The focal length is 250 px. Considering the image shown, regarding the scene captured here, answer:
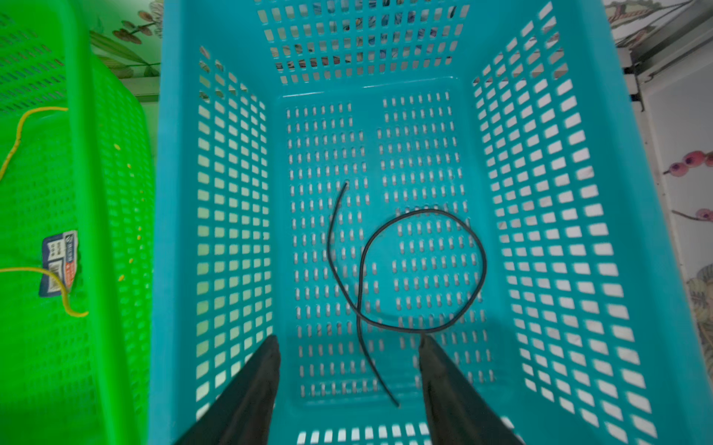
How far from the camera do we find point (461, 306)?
216 millimetres

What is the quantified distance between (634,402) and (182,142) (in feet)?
0.92

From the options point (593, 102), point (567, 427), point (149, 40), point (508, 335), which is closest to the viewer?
point (593, 102)

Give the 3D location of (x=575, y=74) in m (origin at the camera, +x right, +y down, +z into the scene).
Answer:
(0.137, -0.078, 0.150)

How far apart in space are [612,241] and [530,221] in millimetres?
50

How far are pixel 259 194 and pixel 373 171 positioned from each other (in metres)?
0.10

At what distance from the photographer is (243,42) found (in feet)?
0.65

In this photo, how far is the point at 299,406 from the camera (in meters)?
0.21

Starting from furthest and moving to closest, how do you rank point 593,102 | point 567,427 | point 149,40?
point 149,40, point 567,427, point 593,102

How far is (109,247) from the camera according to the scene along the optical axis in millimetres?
148

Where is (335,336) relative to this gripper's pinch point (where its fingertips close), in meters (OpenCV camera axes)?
(-0.012, 0.049, 0.122)

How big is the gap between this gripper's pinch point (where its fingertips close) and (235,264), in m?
0.12

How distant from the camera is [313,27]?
20.0 centimetres

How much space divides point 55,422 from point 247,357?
20.1cm

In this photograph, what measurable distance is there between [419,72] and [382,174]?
0.10m

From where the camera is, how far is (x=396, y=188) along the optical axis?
23.4 centimetres

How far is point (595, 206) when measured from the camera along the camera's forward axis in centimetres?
14.4

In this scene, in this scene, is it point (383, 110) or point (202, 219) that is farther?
point (383, 110)

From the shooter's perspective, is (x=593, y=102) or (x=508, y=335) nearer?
(x=593, y=102)

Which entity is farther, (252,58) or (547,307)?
(252,58)

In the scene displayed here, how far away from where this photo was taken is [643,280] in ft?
0.42

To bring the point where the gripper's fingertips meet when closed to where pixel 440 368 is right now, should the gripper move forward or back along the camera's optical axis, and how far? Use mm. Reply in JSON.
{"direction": "back", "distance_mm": 18}

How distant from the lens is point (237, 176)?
188mm

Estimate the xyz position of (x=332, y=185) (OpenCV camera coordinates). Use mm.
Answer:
(-15, -25, 236)

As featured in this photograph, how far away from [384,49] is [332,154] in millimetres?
97

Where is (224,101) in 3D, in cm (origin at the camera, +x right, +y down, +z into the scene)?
(-9.0, -7.6, 18.1)

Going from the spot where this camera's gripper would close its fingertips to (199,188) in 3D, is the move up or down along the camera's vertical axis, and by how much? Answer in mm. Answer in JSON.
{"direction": "up", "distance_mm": 65}
